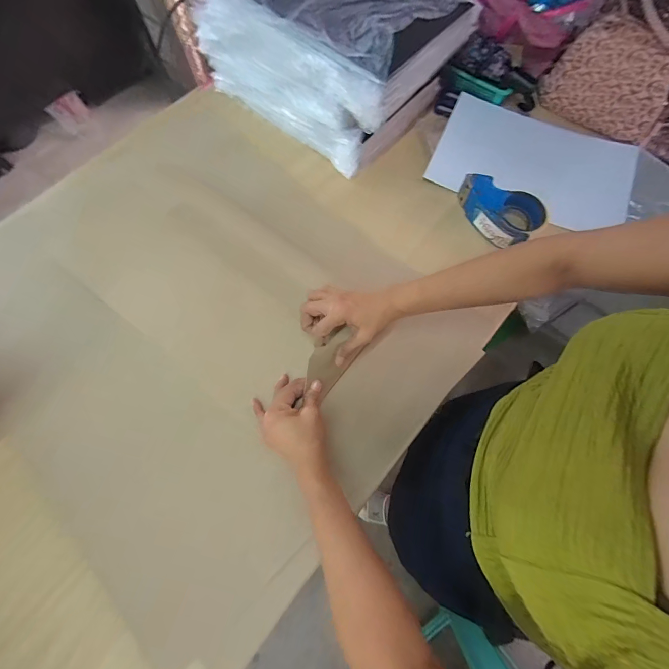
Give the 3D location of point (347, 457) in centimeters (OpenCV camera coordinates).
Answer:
(2.0, 18.5, 55.1)

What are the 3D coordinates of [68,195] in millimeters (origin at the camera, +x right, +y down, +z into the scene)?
(-478, -250, 646)

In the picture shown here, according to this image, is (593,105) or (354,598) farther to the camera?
(593,105)

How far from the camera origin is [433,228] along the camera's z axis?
0.695 metres

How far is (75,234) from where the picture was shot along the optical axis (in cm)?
60.2

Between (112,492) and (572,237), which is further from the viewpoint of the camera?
(112,492)

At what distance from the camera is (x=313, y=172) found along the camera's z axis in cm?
72.1

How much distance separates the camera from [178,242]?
57.8 centimetres

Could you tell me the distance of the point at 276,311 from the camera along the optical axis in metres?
0.548

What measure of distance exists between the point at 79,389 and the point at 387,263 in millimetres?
541

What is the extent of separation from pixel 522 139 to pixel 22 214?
3.394 feet

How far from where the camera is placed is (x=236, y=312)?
21.46 inches

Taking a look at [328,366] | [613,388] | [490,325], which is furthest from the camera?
[490,325]

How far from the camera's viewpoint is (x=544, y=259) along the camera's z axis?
39.0 cm

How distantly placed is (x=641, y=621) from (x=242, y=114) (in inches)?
37.66

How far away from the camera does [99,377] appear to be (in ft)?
1.807

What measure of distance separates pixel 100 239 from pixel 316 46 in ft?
1.560

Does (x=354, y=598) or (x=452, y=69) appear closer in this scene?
(x=354, y=598)

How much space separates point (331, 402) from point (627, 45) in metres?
0.869

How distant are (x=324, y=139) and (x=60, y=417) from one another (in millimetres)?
664

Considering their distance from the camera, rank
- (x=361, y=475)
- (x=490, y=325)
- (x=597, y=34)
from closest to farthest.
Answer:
(x=361, y=475) → (x=490, y=325) → (x=597, y=34)

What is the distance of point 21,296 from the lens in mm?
607

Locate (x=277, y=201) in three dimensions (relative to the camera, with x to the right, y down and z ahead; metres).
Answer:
(-0.112, -0.261, 0.697)
